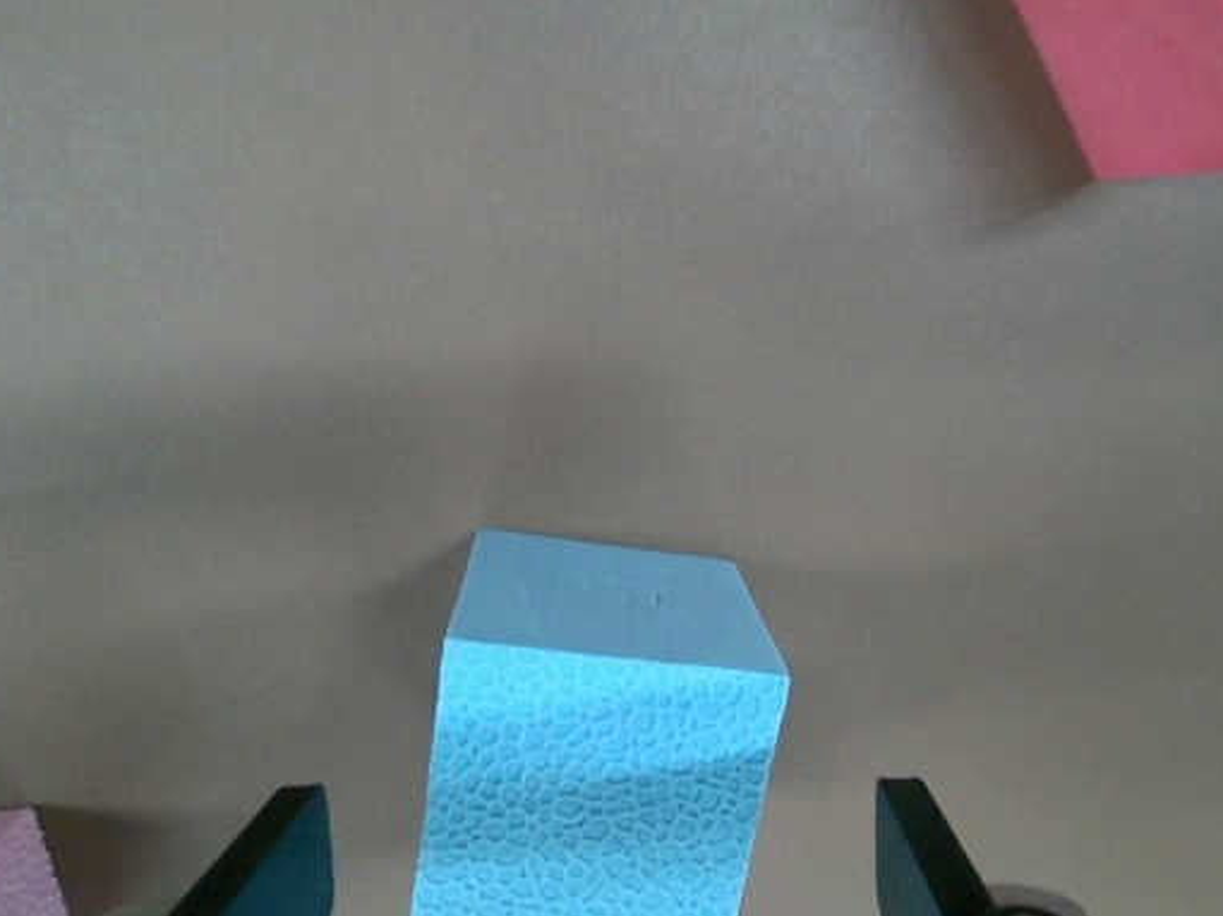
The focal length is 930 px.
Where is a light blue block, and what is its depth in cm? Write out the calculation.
Pixel: (600, 778)
Edges: (435, 732), (768, 774)
Span in the image = √((768 - 435)² + (774 - 732)²) = 336 px
Physical span ≈ 5.8 cm
Distance = focal length × physical span / span in the image = 930 × 5.8 / 336 = 16.1 cm
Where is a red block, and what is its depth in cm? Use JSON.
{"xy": [1212, 15], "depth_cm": 14.6}
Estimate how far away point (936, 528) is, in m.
0.219
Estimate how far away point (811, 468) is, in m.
0.213
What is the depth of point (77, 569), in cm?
20.3
